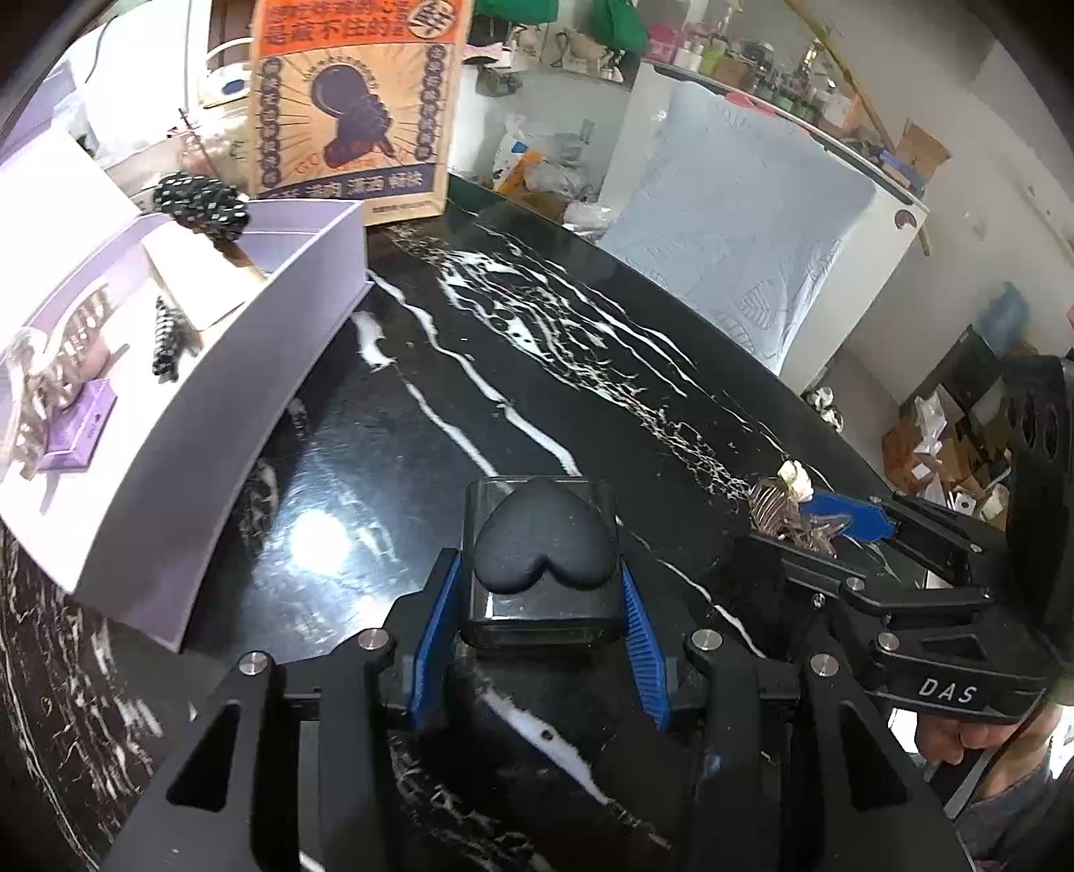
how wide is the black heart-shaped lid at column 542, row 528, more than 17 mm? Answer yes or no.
Yes.
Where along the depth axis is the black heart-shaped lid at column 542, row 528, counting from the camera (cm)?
10.0 cm.
